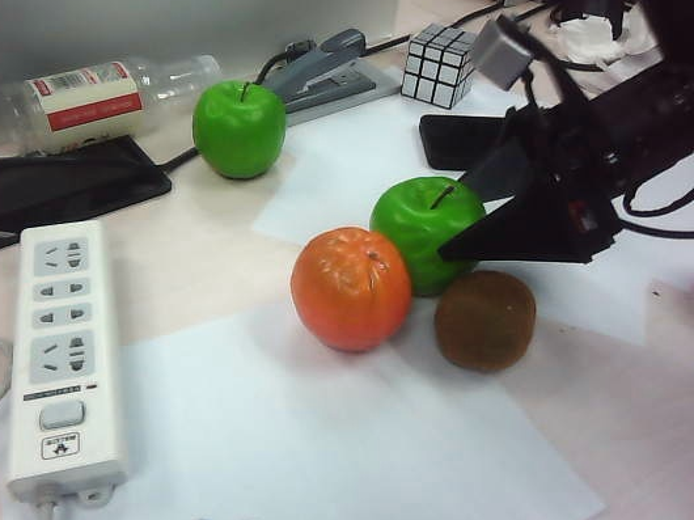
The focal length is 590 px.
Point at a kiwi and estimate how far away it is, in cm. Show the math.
Pixel: (487, 322)
Edges: (474, 371), (494, 271)
Size in pixels = √((494 - 474)² + (371 - 271)²) = 102 px
Real size ≈ 6.5 cm
Depth = focal length × real size / size in pixels = 590 × 6.5 / 102 = 37.6 cm
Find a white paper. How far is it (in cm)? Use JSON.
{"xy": [328, 477], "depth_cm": 33.2}
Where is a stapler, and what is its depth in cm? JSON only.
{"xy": [324, 71], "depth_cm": 60.2}
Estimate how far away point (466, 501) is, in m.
0.33
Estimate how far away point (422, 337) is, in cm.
40.6
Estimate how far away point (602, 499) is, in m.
0.33
